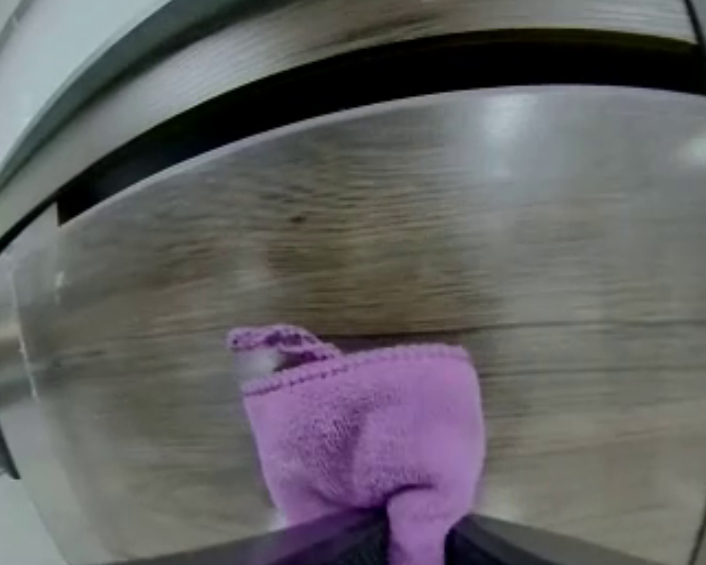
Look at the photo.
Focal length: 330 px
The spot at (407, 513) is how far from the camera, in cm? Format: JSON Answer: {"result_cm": 8}
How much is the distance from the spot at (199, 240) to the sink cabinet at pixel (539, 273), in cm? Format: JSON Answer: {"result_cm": 12}
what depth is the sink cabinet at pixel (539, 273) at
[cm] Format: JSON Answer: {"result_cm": 9}
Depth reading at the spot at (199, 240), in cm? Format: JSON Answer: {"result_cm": 12}
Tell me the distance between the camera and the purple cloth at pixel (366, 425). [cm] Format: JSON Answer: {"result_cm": 10}
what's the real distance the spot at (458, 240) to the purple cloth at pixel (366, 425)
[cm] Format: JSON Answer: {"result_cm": 6}
